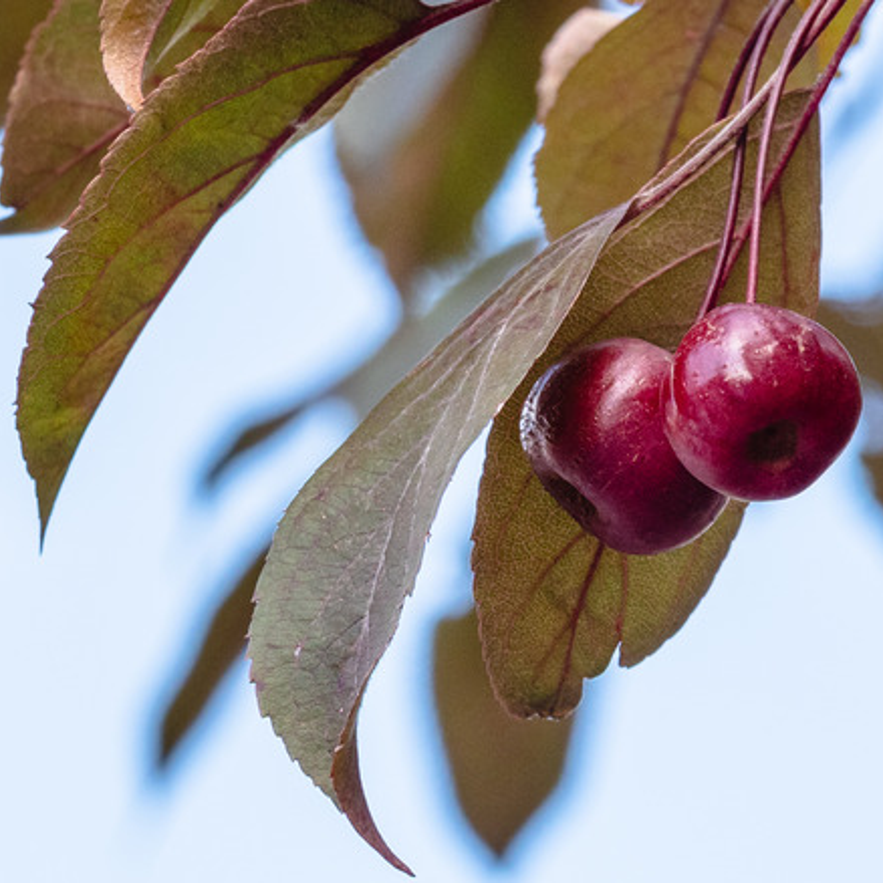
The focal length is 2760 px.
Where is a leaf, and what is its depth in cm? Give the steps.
Position in the image: (390, 519)
Endpoints: (281, 736), (613, 210)
Span in pixels = sqrt((613 - 281)**2 + (736 - 210)**2) = 622 px
Real span ~ 5.7 cm
Depth = focal length * real span / span in pixels = 2760 * 5.7 / 622 = 25.3 cm
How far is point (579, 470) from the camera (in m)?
0.269
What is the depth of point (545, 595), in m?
0.281
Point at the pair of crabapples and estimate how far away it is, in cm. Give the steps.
Position in the image: (690, 422)
Endpoints: (533, 466), (855, 373)
Span in pixels = sqrt((855 - 533)**2 + (466 - 373)**2) = 335 px
Real span ~ 3.2 cm
Depth = focal length * real span / span in pixels = 2760 * 3.2 / 335 = 26.4 cm
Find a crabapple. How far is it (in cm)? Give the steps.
Position in the image: (615, 448)
Endpoints: (567, 355), (666, 549)
Span in pixels = sqrt((666 - 567)**2 + (549 - 355)**2) = 218 px
Real span ~ 2.1 cm
Depth = focal length * real span / span in pixels = 2760 * 2.1 / 218 = 26.6 cm
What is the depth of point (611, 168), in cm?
34.7
